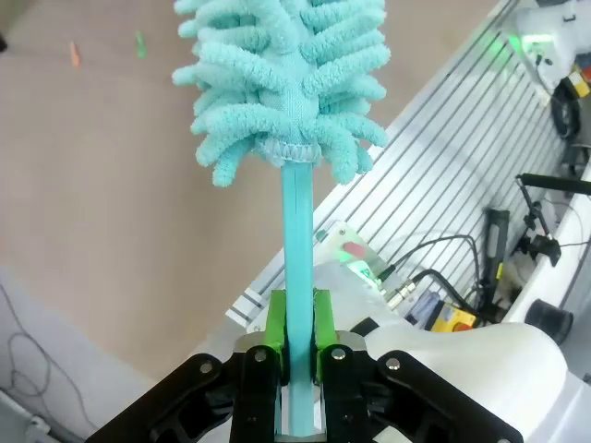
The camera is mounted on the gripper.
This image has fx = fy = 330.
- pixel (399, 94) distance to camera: 0.377 meters
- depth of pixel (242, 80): 0.099 meters
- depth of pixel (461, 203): 0.625 meters
